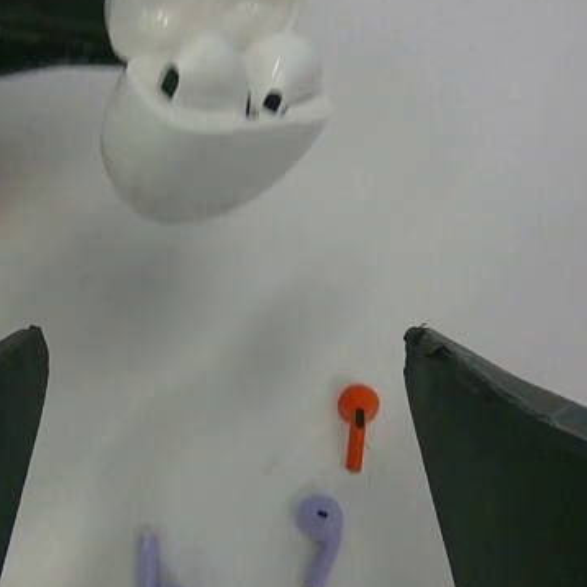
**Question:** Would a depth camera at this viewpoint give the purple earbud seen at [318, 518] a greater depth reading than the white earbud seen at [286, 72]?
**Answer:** yes

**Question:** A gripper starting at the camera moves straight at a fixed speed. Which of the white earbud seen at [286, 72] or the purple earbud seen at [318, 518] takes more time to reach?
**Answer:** the purple earbud

